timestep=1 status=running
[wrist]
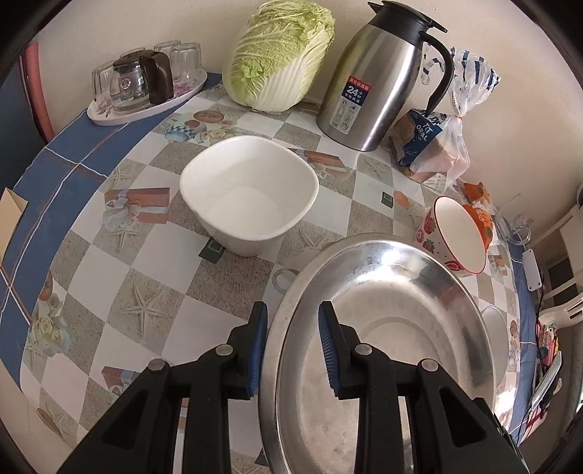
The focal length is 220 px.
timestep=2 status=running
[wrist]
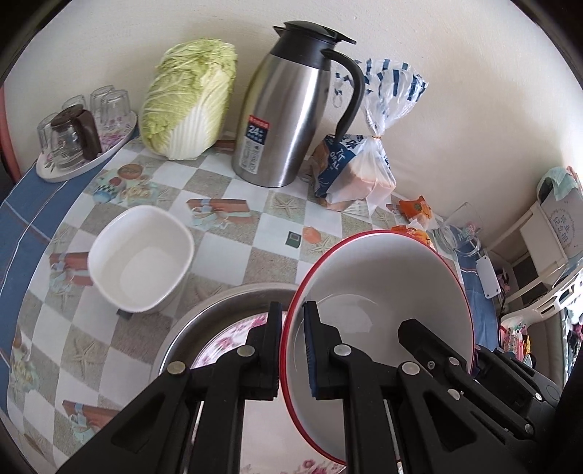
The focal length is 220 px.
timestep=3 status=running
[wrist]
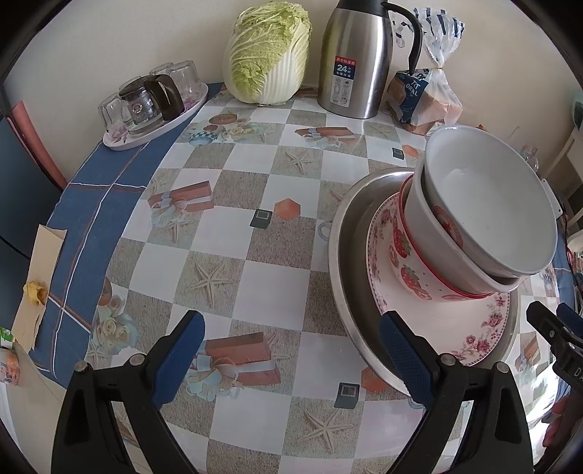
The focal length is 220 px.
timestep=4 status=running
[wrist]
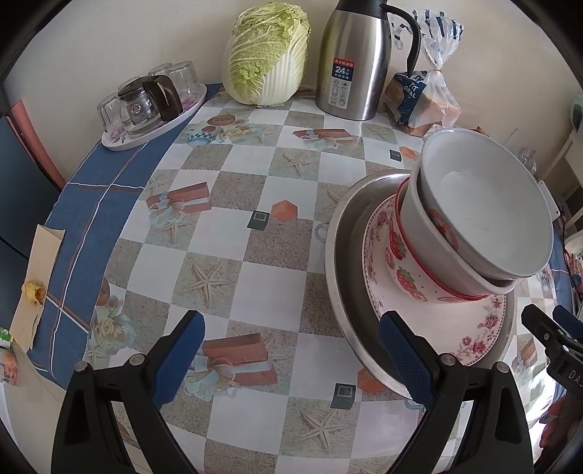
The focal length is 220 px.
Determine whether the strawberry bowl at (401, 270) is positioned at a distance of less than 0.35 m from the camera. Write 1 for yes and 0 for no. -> 1
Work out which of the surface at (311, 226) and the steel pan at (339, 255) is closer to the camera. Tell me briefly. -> Pretty sure it's the steel pan at (339, 255).
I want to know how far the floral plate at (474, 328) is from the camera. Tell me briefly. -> I'd estimate 0.155 m.
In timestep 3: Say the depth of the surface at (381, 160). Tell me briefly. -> 0.294 m.
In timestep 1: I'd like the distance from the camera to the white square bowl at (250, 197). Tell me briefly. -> Looks like 0.242 m.
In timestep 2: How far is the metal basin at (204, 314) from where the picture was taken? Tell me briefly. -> Roughly 0.179 m.
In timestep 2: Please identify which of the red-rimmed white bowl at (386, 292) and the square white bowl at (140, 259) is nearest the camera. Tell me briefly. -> Pretty sure it's the red-rimmed white bowl.
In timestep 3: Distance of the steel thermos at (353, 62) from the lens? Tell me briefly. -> That's 0.252 m.
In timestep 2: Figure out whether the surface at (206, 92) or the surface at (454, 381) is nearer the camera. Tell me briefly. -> It's the surface at (454, 381).
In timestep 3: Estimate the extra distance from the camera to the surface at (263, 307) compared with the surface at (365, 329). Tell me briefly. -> Just about 0.064 m.
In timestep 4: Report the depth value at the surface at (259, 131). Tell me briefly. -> It's 0.322 m away.
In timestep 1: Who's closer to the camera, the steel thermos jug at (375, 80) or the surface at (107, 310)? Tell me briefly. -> That's the surface at (107, 310).
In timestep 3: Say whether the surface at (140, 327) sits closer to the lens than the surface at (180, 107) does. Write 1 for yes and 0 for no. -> 1
